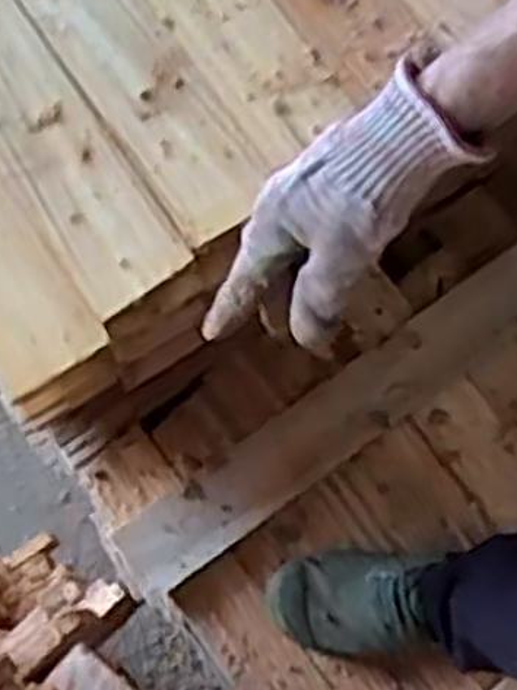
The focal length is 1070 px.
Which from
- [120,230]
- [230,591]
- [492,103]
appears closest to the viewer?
[492,103]

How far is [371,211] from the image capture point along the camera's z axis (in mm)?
501

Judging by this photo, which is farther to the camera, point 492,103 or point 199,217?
point 199,217

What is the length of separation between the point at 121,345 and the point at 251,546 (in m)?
0.38

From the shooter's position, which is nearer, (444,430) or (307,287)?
(307,287)

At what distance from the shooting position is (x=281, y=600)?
102.3cm

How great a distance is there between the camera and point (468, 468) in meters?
1.08

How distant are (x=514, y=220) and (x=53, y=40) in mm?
603

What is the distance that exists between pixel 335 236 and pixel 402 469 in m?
0.60

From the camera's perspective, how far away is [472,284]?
1.11 meters

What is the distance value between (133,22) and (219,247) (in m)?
0.16

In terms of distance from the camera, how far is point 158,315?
71.6 centimetres

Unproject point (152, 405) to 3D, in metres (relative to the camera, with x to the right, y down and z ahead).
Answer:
(-0.106, 0.060, 1.070)

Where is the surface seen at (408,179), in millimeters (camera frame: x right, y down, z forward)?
(69, -77, 499)

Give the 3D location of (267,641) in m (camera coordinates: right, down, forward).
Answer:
(0.008, 0.274, 1.026)

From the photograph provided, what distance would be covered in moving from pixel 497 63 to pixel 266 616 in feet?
2.22

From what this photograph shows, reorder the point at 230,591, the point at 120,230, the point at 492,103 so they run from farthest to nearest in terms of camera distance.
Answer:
the point at 230,591
the point at 120,230
the point at 492,103

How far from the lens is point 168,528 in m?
1.03

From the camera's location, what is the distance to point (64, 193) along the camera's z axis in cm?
67.1

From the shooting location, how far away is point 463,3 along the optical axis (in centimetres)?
72.7

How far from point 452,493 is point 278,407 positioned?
0.619 ft

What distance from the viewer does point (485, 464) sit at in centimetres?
108.7

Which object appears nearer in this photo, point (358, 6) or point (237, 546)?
point (358, 6)
